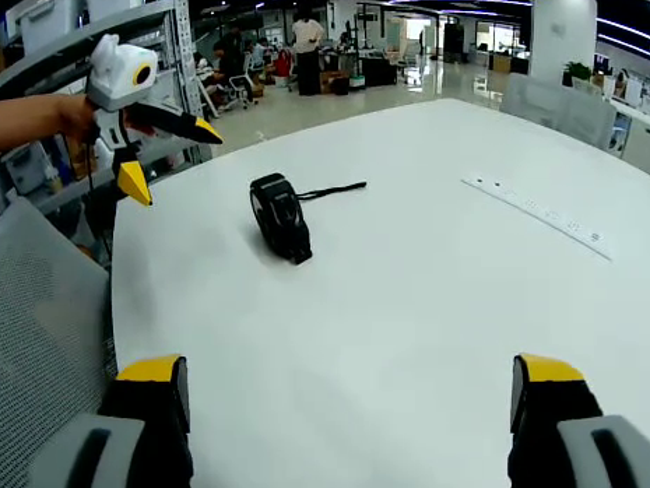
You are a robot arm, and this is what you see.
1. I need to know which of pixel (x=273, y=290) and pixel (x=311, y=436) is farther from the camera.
pixel (x=273, y=290)
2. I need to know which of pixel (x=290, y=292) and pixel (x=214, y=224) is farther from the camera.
pixel (x=214, y=224)
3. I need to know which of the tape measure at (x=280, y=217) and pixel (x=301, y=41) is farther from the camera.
pixel (x=301, y=41)
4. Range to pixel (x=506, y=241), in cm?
34.1
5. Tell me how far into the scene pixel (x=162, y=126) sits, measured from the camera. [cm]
31.2
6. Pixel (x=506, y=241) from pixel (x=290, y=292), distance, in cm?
28.5
